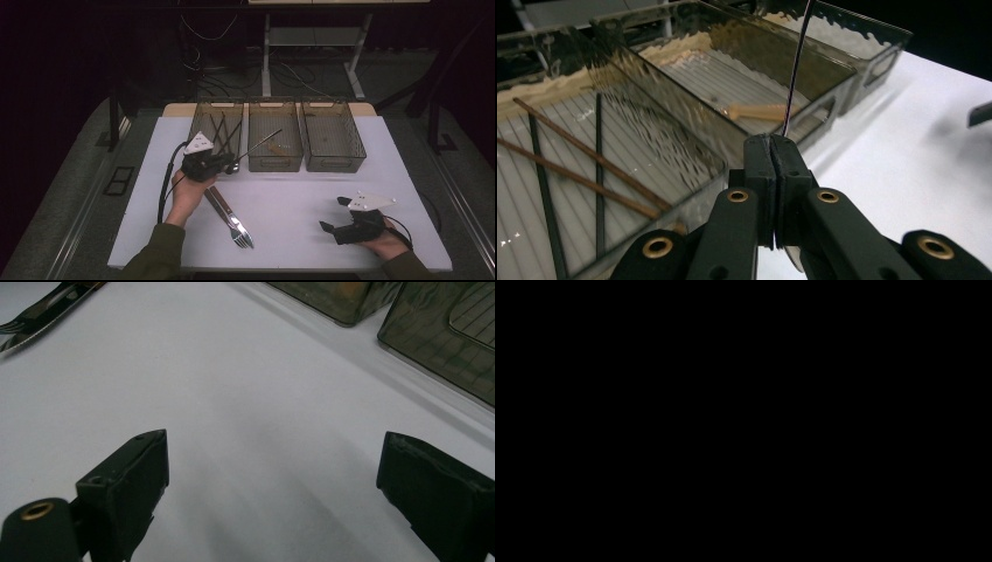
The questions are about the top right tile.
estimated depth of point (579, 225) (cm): 19
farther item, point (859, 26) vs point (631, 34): point (859, 26)
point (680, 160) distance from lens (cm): 21
